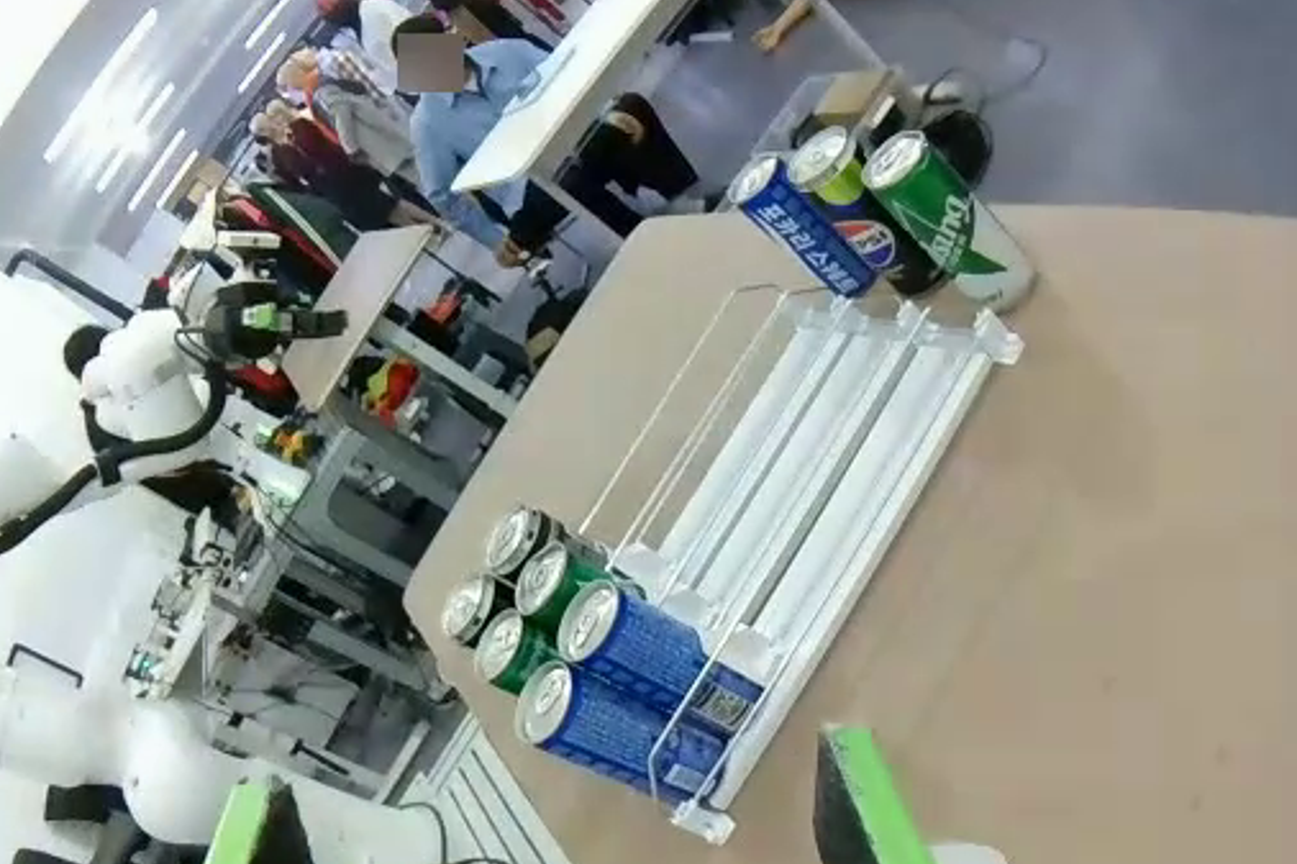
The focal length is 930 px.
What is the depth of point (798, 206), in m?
0.677
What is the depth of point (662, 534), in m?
0.786
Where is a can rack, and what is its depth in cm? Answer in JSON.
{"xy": [770, 549], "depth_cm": 65.5}
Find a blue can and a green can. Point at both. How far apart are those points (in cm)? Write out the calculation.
Blue can: at (578, 716), depth ≈ 51.4 cm
Green can: at (918, 188), depth ≈ 53.6 cm
Gap in the image plane ≈ 37.9 cm
Depth gap = 53.6 - 51.4 = 2.2 cm
Total distance = √(gap in the image plane² + depth gap²) = √(37.9² + 2.2²) = 38.0 cm
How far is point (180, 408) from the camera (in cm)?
97.0
